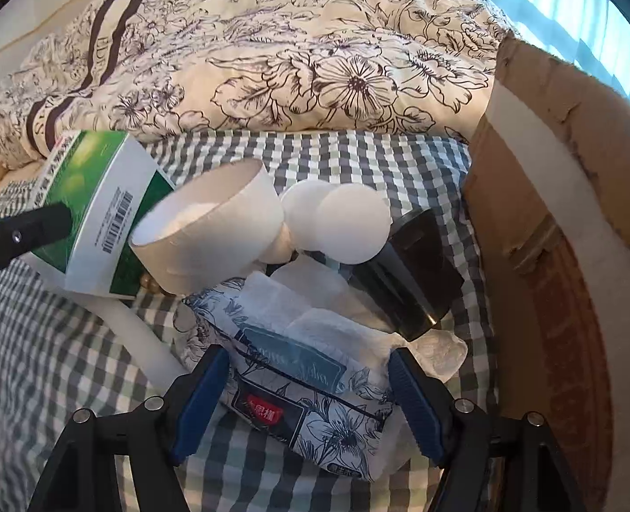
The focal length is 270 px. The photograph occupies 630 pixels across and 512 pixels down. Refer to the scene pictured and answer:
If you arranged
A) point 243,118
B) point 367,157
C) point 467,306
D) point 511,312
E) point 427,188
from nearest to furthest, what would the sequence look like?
point 511,312, point 467,306, point 427,188, point 367,157, point 243,118

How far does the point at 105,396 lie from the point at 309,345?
5.40 inches

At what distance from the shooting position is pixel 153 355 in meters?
0.133

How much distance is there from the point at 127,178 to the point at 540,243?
0.221 metres

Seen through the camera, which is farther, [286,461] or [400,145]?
[400,145]

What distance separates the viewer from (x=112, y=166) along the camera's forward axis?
0.112m

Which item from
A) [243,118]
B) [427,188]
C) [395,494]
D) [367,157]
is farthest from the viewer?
[243,118]

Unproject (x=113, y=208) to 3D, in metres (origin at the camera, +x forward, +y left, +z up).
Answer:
(0.127, 0.117, 0.031)

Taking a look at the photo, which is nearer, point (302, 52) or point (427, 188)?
point (427, 188)

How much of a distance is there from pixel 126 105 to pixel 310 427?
39.6 cm

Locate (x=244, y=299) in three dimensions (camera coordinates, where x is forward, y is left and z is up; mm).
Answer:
(112, 30, -18)

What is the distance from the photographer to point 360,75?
0.799 ft

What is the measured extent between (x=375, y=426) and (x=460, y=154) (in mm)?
267

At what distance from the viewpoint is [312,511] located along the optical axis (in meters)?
0.084

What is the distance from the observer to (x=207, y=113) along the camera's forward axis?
260 millimetres

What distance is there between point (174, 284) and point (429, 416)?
116 millimetres

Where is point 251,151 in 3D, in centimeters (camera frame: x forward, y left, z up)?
(25.3, 6.2, 10.4)

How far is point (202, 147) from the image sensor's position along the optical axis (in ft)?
0.838

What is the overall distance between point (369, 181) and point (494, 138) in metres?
0.115

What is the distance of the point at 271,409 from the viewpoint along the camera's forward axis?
101mm

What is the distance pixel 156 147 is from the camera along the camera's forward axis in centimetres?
27.3

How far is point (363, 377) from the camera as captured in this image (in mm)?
97

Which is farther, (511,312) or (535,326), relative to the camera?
(511,312)
